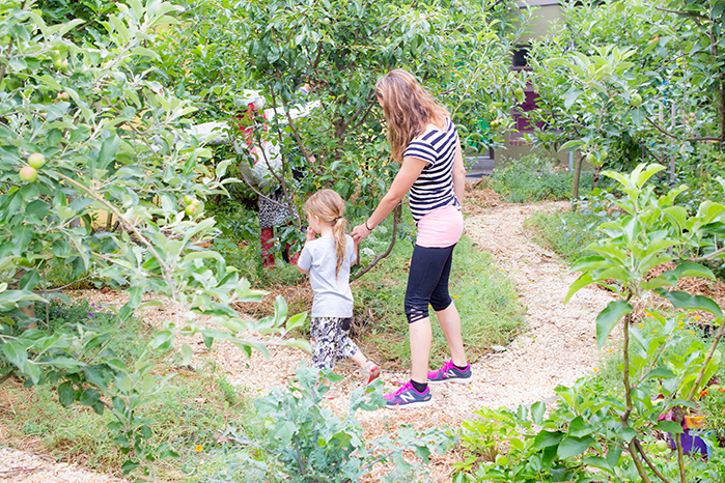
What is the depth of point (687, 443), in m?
2.461
